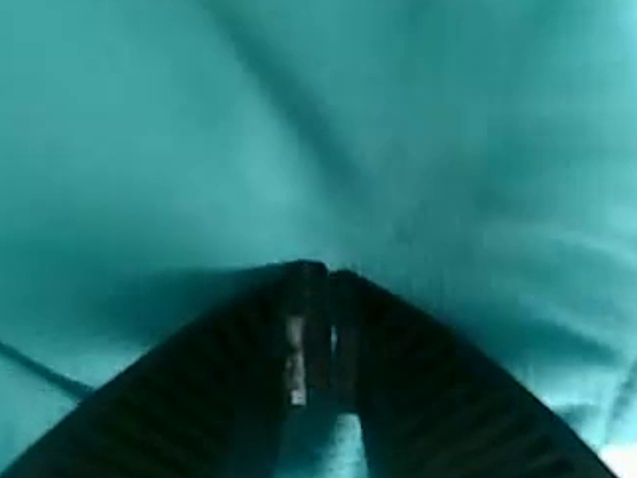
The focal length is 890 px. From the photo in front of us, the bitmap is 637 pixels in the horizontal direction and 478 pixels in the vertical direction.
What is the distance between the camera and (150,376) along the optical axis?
0.11 m

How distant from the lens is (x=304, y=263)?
12.6cm

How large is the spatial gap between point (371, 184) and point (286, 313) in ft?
0.07

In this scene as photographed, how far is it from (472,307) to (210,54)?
4.8cm

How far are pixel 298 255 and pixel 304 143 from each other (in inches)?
0.66

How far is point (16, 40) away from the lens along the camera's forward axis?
11.7 cm

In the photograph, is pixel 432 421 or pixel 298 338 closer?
pixel 432 421

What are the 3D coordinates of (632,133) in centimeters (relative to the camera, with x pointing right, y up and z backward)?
(3.8, 1.3, -10.6)

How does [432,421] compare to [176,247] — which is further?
[176,247]

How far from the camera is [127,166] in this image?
0.12 metres

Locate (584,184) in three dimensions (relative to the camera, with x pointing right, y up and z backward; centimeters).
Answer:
(3.4, 0.7, -11.0)

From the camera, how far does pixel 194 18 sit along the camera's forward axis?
4.52 inches

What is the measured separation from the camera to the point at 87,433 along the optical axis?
9.8cm

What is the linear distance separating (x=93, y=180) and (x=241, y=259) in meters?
0.02

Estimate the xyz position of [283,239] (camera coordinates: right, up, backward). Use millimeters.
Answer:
(-5, 0, -125)

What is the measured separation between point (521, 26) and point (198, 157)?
46 mm

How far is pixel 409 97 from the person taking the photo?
114 mm

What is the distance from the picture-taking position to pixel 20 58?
11.8cm

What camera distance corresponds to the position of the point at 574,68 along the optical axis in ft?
0.34

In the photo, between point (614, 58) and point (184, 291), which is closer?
point (614, 58)
